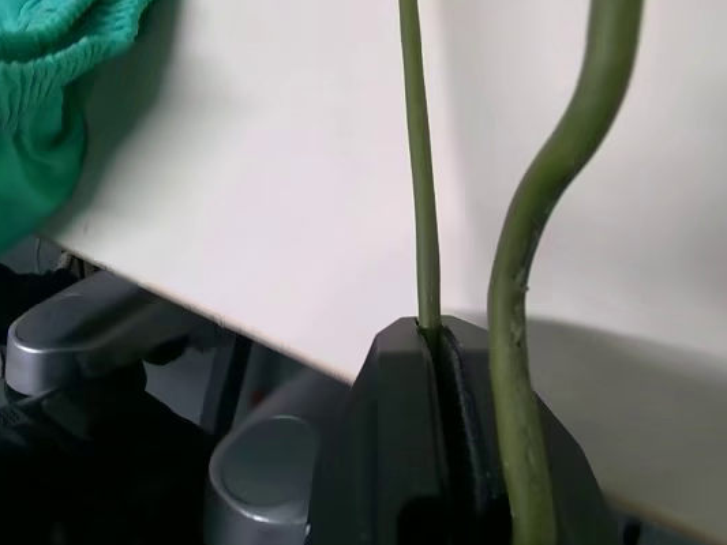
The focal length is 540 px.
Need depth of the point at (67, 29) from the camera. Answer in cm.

Maybe 15.7 cm.

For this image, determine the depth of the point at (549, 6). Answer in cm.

Approximately 10.5 cm.

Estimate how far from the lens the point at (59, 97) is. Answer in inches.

Around 6.3 in.

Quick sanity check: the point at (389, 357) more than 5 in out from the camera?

No.

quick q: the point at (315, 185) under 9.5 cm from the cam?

No.

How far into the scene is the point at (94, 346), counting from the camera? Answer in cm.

38.2 cm from the camera.

